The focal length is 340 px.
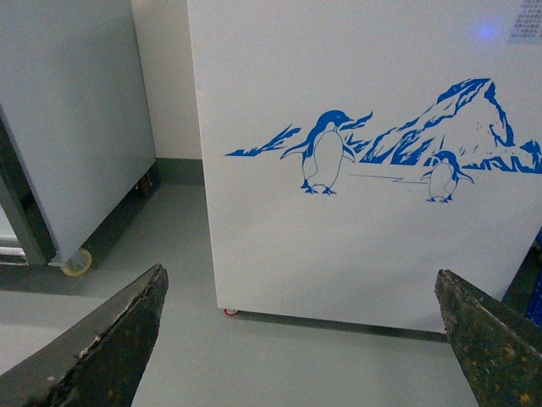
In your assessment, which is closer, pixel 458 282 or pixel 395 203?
pixel 458 282

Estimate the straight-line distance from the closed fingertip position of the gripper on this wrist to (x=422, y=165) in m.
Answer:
0.411

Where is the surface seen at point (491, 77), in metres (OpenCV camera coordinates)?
(0.259, -0.153, 0.393)

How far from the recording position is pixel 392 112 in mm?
425

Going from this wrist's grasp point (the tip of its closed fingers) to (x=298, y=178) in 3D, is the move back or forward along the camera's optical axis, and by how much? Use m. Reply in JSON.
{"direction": "forward", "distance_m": 0.386}

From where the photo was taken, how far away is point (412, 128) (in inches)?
17.01

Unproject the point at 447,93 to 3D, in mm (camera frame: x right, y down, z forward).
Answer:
(215, -139, 407)

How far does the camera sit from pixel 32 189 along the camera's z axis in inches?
24.77

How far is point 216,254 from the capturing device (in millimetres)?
593

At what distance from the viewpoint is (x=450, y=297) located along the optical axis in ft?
0.300

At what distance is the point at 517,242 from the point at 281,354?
45.0 centimetres

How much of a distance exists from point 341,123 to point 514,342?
39.8cm

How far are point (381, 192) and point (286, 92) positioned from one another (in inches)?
7.56

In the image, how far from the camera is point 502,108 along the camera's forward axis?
407 millimetres

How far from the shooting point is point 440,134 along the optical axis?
0.431 meters

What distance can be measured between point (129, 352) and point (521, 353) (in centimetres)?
8.6

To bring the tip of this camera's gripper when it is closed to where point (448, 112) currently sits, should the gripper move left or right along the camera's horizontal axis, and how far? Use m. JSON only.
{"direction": "right", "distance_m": 0.212}

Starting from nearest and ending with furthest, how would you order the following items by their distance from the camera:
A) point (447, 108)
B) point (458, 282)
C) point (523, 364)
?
point (523, 364)
point (458, 282)
point (447, 108)

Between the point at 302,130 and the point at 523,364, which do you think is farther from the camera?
the point at 302,130

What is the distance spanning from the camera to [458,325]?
87 millimetres

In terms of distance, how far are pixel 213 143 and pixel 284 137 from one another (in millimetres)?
100

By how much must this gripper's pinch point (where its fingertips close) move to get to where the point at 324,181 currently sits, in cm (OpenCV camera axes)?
(6.8, -6.0, 38.3)

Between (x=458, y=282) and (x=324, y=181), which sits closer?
(x=458, y=282)

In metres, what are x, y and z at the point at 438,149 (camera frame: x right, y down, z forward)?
(0.220, -0.077, 0.441)

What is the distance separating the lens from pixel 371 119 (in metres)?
0.433

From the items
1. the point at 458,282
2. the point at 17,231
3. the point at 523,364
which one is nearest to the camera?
the point at 523,364

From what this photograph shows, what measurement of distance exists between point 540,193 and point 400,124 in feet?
0.723
